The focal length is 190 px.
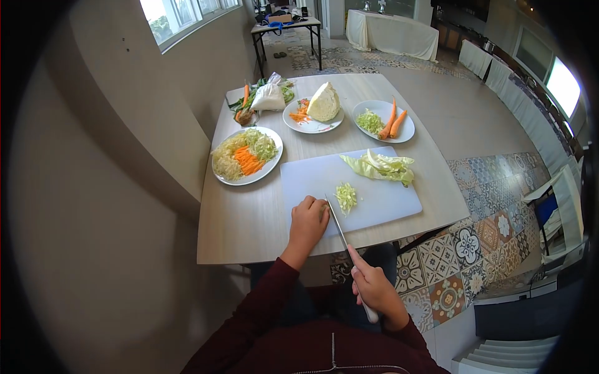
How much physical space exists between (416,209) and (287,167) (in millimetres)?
373

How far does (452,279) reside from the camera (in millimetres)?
900

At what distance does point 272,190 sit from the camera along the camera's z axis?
0.51 m

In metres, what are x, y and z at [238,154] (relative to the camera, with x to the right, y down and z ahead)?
(-0.195, -0.115, 0.550)

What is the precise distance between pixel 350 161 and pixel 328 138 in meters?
0.13

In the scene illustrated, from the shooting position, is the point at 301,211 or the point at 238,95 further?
the point at 238,95

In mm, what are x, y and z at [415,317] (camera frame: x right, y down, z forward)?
(683, 757, 823)

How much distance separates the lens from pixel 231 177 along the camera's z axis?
519 millimetres

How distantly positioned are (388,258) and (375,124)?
46.9 cm

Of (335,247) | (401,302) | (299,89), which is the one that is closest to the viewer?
(401,302)

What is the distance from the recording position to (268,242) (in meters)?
0.45

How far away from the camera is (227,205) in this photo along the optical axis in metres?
0.50

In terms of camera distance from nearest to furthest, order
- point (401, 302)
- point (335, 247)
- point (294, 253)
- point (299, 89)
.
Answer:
point (401, 302), point (294, 253), point (335, 247), point (299, 89)

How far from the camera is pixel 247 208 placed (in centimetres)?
49.2

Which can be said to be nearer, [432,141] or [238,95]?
[432,141]

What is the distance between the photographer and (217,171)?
1.734 feet

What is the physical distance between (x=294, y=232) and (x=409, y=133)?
495 mm

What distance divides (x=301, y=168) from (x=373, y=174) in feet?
0.64

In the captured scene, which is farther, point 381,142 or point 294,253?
point 381,142

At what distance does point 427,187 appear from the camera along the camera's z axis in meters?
0.47

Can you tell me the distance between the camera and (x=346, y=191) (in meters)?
0.47

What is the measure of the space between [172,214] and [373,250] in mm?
708

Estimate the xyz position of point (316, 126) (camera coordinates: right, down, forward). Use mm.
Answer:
(44, -213, 602)
